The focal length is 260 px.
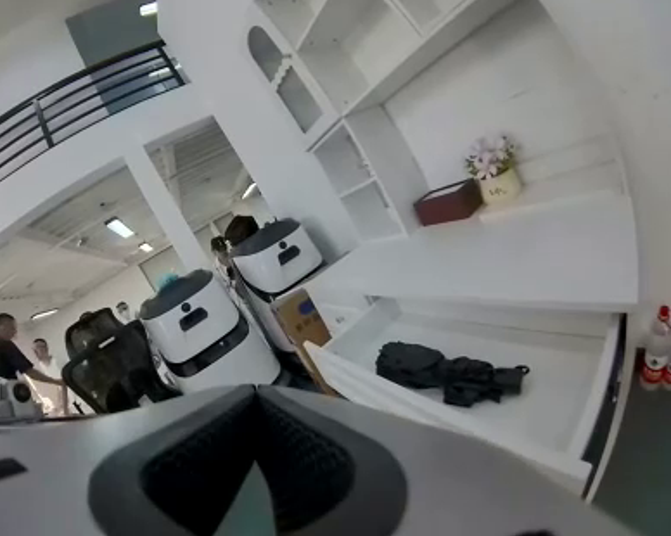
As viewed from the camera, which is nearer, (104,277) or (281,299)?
(281,299)

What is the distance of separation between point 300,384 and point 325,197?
126.9 cm

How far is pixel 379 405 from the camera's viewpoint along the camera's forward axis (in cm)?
46.0

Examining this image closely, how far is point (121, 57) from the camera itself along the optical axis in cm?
178.3

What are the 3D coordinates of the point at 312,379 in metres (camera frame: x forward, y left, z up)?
(1.685, 0.131, -0.747)

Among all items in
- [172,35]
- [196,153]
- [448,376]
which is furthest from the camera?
[196,153]

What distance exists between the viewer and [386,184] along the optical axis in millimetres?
979

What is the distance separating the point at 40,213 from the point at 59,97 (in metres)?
1.388

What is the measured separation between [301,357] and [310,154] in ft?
3.500

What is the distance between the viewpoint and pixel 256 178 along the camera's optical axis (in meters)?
2.301

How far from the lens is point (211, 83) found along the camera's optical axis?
6.050 ft

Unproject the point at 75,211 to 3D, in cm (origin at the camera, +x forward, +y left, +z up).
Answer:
(224.4, 330.5, 74.6)

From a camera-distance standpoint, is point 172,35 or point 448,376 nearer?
point 448,376

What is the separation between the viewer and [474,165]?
2.448ft

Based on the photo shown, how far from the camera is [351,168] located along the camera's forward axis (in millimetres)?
1242

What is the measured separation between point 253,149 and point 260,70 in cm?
110.4

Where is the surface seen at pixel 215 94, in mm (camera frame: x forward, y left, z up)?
(1924, 1008, 1613)

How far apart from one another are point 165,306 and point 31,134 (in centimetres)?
271.1

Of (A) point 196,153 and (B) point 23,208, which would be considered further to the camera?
(A) point 196,153

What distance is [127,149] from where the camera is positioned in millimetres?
1765

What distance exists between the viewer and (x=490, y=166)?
27.81 inches

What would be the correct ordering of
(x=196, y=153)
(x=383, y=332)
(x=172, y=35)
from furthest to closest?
1. (x=196, y=153)
2. (x=172, y=35)
3. (x=383, y=332)

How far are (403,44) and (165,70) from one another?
2.902m
